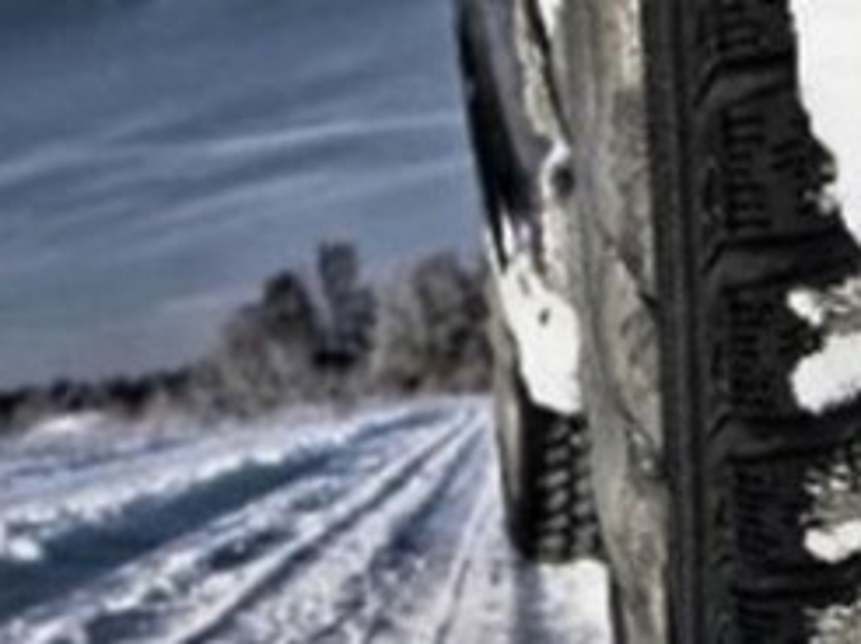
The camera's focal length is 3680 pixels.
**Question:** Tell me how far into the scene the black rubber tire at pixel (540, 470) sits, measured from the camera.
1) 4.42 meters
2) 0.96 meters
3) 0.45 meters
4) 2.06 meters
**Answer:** 1

